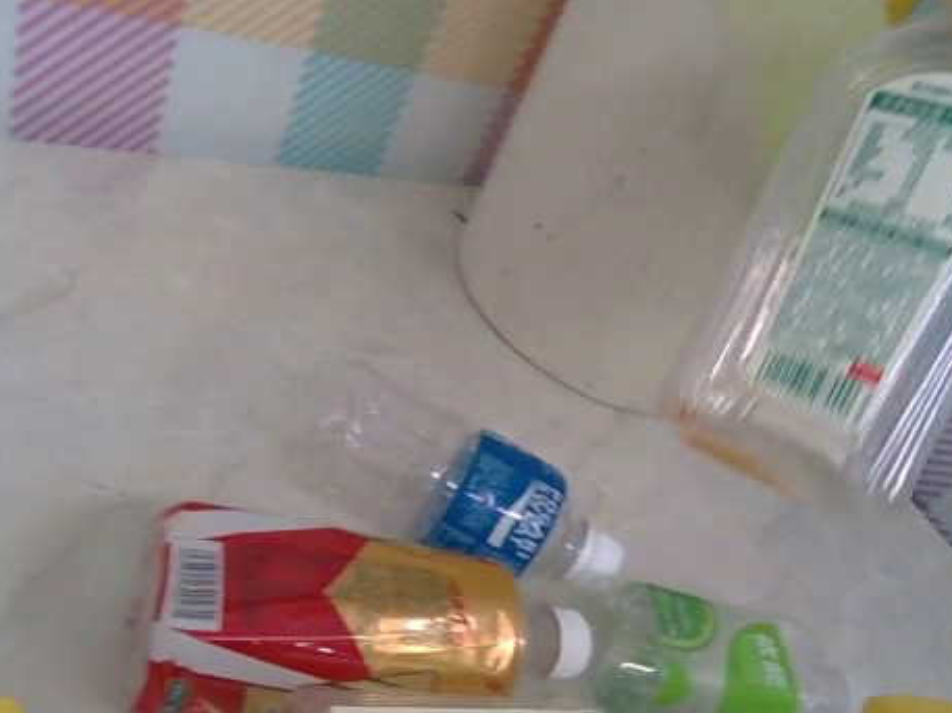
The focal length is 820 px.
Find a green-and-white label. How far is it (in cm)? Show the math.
Location: (934, 148)
Edges: (821, 204), (947, 277)
Size in pixels = √((947 - 821)² + (277 - 204)²) = 146 px
True size ≈ 2.9 cm
Depth = focal length · true size / size in pixels = 820 · 2.9 / 146 = 16.3 cm
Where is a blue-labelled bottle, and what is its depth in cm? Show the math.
Location: (379, 445)
Edges: (321, 423), (615, 575)
Size in pixels = √((615 - 321)² + (575 - 423)²) = 331 px
True size ≈ 16.2 cm
Depth = focal length · true size / size in pixels = 820 · 16.2 / 331 = 40.1 cm
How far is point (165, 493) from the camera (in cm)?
36.0
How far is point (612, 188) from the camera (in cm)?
45.6
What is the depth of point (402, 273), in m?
0.552
